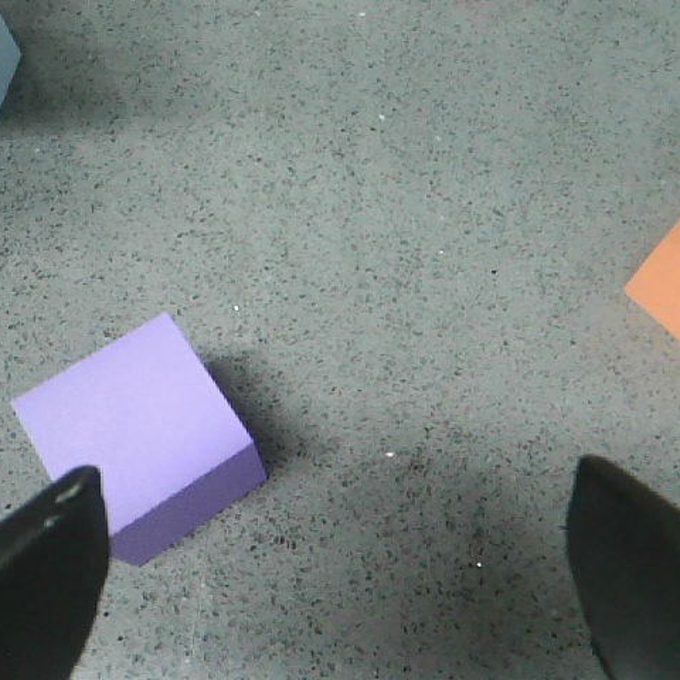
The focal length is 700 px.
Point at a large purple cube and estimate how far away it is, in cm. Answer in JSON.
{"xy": [139, 411], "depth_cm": 24.0}
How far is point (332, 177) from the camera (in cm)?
35.1
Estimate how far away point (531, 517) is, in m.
0.28
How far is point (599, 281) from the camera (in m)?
0.33
